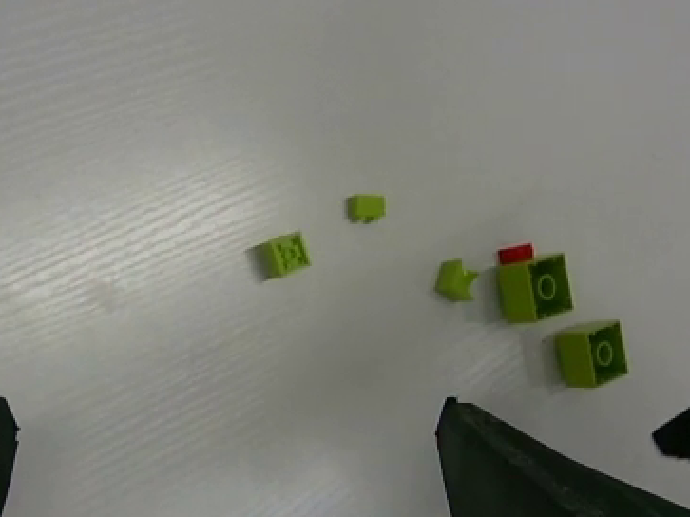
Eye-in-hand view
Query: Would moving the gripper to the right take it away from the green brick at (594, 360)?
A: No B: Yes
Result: A
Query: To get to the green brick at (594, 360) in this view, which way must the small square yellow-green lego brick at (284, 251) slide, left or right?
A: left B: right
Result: B
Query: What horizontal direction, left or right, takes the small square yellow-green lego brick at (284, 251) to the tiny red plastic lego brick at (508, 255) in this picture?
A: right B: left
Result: A
